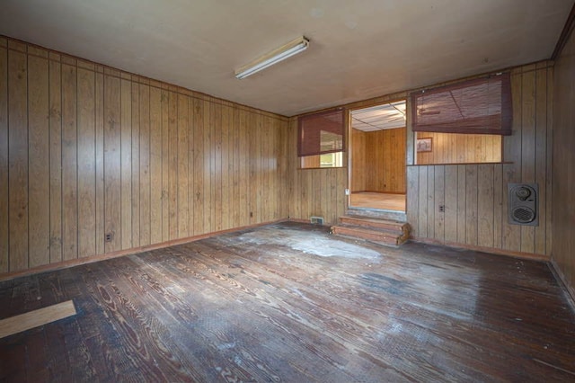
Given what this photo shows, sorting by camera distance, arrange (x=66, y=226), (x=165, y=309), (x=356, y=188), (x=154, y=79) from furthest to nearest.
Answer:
(x=356, y=188)
(x=154, y=79)
(x=66, y=226)
(x=165, y=309)

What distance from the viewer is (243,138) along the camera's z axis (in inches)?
206

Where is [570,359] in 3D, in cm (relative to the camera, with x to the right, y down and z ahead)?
(169, 100, 149)

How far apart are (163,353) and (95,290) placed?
1.39 m

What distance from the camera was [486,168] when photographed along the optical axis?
365 cm

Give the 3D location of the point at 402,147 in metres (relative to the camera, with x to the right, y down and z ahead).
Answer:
(4.06, -1.55, 8.88)

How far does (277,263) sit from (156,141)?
2.64 m

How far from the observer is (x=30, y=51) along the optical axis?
9.27ft

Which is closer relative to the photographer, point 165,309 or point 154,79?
point 165,309

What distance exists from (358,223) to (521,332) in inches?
119

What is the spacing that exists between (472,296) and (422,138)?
695 centimetres

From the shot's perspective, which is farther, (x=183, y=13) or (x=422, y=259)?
(x=422, y=259)

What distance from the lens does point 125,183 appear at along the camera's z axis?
3.57 metres

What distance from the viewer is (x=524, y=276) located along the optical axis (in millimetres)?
2734

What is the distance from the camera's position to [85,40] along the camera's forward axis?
2.72 meters

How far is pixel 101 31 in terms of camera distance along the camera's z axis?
8.37 ft

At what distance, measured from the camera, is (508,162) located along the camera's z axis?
11.5 ft

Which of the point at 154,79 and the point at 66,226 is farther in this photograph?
the point at 154,79

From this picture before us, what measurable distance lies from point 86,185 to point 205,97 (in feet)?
7.65

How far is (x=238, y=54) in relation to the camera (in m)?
3.03

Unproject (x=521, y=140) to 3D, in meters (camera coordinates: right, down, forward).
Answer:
(3.18, -0.69, 3.40)

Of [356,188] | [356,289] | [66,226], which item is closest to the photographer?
[356,289]

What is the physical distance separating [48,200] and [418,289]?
421 cm
